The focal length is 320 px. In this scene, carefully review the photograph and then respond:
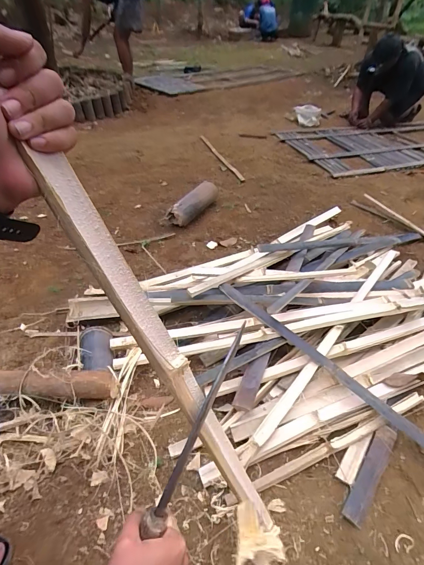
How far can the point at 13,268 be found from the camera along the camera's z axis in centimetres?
121.4

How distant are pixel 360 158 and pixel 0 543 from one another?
8.098 ft

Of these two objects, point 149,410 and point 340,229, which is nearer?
point 149,410

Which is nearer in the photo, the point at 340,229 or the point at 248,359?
the point at 248,359

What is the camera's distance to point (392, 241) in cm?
122.2

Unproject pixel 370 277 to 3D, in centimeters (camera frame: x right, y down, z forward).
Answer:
(51.4, -1.6, 103.6)

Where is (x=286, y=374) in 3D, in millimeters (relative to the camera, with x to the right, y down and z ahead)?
(191, 237, 824)

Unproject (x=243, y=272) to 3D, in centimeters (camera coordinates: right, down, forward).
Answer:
(10.1, -3.3, 102.7)

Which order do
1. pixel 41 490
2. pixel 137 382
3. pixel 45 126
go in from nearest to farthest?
1. pixel 45 126
2. pixel 41 490
3. pixel 137 382

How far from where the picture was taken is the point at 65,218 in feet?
0.832

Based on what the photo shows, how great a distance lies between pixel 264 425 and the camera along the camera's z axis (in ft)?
2.415

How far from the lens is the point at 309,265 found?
1.229 m

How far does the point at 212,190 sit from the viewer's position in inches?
61.96

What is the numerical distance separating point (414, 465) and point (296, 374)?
308 millimetres

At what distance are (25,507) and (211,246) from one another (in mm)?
1024

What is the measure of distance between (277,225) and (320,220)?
0.724ft

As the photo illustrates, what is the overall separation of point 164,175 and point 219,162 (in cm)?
34.6

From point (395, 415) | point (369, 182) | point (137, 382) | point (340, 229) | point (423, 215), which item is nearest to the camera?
point (395, 415)

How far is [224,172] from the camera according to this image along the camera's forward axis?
1898mm

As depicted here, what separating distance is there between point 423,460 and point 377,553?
233mm

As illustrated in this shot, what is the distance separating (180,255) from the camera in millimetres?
1324

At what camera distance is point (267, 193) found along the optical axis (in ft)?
5.894
